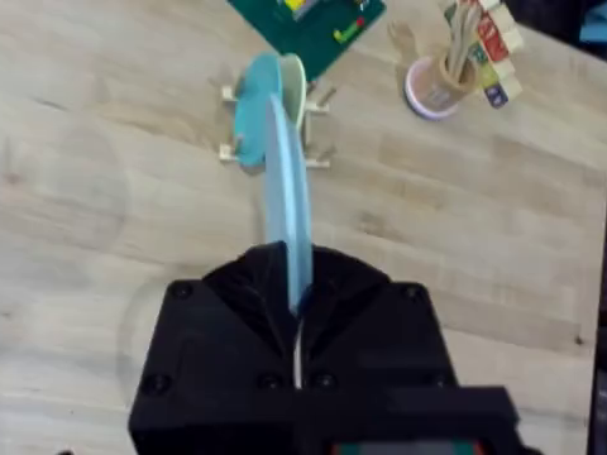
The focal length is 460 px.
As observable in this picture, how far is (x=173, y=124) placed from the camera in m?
0.495

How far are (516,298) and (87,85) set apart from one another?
0.574m

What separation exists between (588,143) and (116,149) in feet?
2.130

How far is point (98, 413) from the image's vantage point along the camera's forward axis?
0.441 m

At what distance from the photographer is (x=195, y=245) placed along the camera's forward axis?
0.488m

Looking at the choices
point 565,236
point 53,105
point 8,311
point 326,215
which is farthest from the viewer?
point 565,236

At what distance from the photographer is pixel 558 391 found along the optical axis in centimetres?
61.7

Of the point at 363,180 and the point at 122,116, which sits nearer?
the point at 122,116

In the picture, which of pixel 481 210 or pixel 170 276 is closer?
pixel 170 276

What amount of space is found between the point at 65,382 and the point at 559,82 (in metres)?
0.744

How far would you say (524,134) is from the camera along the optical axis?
2.133 ft

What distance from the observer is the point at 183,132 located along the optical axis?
49.8cm

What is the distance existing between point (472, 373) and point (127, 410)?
0.401m

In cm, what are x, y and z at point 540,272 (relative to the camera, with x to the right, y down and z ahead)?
(31.8, 6.0, 63.0)

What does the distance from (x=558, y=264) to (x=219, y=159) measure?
47.7 cm

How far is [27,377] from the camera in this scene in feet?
1.397

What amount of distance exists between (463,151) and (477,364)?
27.3 centimetres

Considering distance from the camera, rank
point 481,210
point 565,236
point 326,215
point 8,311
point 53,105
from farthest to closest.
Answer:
point 565,236 → point 481,210 → point 326,215 → point 53,105 → point 8,311

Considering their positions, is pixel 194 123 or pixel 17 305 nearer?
pixel 17 305

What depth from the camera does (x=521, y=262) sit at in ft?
2.041

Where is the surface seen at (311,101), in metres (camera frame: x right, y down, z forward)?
(0.009, -0.146, 0.535)

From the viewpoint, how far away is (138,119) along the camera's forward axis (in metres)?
0.484

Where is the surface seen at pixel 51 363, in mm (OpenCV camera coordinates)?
(-239, 129, 433)
